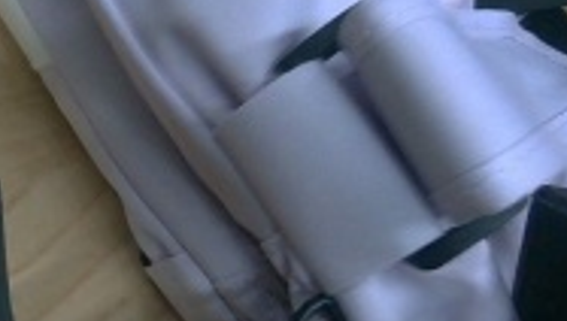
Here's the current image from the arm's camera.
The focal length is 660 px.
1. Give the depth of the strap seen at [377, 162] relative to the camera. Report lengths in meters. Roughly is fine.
0.09 meters.
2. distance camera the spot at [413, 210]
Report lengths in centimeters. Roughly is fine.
9 centimeters.
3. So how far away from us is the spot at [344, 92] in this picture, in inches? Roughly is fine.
4 inches.
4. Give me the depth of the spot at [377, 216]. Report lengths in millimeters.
89 millimeters.
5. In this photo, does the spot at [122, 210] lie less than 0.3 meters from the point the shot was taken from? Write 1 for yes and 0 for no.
1
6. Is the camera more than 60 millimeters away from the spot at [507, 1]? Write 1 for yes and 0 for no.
1
